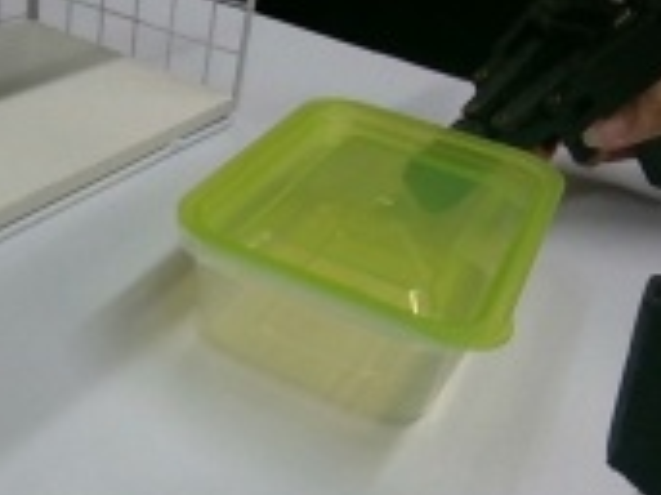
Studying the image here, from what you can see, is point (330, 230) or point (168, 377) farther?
point (330, 230)

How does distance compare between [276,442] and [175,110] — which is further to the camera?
[175,110]

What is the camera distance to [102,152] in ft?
1.242

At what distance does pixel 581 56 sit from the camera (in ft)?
1.275

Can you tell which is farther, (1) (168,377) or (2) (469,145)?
(2) (469,145)

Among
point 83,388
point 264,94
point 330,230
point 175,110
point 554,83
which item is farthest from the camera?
point 264,94

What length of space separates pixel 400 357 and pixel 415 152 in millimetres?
120

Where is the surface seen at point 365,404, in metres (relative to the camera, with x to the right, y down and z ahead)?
(0.010, 0.052, 0.288)

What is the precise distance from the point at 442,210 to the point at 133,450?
16.7cm

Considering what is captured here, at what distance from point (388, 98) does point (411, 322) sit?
12.01 inches

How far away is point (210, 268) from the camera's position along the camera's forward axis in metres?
0.282

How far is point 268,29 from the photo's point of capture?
61.5 centimetres

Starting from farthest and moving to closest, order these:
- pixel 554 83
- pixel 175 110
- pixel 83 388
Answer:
pixel 175 110, pixel 554 83, pixel 83 388

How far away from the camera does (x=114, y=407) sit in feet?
0.861

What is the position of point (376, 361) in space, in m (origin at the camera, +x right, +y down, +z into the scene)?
(0.014, 0.037, 0.281)

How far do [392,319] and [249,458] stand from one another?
6.1 centimetres

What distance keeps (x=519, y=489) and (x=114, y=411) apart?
128 millimetres

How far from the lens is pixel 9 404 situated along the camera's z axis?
0.826 ft

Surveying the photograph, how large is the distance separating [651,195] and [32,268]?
332 mm

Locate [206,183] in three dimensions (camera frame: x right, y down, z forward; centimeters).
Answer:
(-4.5, -2.3, 30.4)

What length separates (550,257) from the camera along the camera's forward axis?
1.347 ft

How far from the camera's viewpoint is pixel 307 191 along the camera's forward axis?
349 millimetres

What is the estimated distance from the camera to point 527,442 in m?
0.296
